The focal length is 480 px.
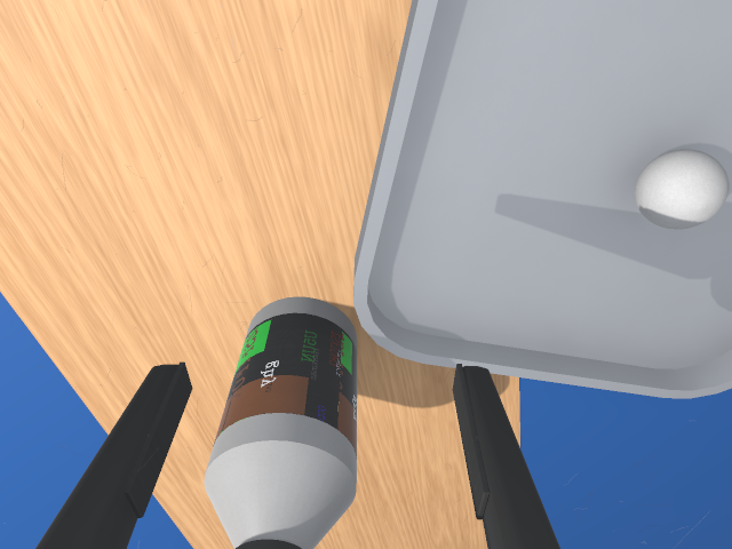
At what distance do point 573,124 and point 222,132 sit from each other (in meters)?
0.159

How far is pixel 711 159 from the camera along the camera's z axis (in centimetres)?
20.2

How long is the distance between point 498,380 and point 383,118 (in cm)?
18.4

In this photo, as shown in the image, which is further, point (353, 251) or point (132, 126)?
point (353, 251)

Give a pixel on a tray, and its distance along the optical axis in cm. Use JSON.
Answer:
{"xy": [551, 195], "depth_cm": 23.5}

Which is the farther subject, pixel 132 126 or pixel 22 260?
pixel 22 260

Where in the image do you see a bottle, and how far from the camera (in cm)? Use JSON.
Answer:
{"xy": [288, 429], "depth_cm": 19.6}

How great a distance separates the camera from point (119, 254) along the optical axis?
255mm

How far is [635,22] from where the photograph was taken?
0.194 meters

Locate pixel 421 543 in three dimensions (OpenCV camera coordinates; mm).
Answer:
(49, 236, 420)

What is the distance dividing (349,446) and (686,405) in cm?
25.4

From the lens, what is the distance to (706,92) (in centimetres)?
20.9

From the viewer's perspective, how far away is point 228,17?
19.4cm

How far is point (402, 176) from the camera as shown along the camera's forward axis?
229 millimetres

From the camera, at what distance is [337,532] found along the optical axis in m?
0.408

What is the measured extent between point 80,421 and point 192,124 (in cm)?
23.3

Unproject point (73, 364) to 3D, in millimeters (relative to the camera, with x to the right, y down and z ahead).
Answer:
(-181, 56, 298)

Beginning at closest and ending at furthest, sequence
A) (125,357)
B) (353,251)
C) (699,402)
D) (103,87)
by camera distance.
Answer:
(103,87)
(353,251)
(125,357)
(699,402)

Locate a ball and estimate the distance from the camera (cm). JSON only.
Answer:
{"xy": [682, 189], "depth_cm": 20.0}

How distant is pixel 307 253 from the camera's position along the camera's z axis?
25.6 centimetres
